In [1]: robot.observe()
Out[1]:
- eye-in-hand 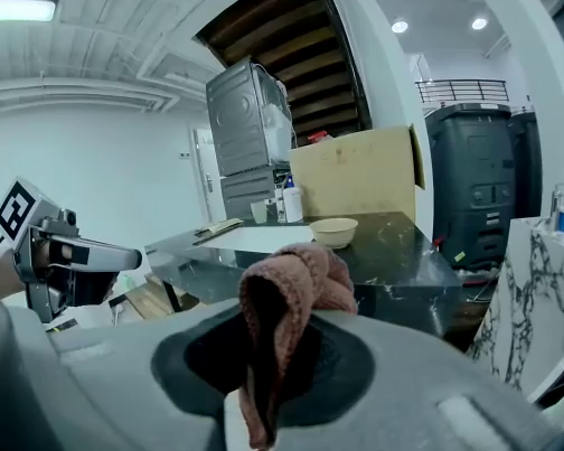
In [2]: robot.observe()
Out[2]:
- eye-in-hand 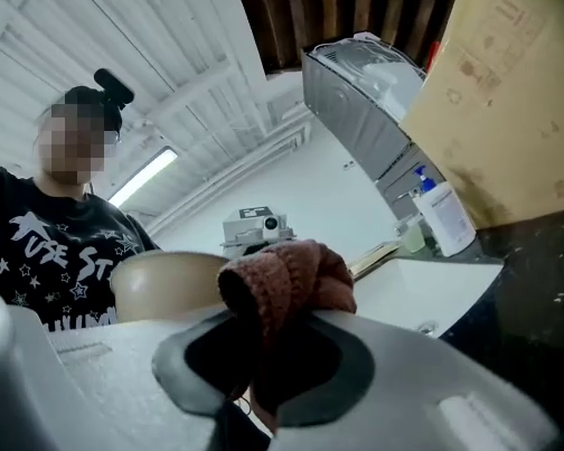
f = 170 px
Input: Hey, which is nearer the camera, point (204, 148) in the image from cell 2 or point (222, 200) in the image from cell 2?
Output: point (204, 148) in the image from cell 2
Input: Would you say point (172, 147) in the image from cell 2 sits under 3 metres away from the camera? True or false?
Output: true
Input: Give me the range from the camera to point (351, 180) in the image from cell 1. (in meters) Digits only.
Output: 0.68
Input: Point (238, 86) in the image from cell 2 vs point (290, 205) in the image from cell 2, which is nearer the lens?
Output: point (238, 86) in the image from cell 2
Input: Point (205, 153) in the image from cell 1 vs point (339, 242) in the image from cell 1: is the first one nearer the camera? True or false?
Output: false
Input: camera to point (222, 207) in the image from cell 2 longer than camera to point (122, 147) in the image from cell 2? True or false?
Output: true
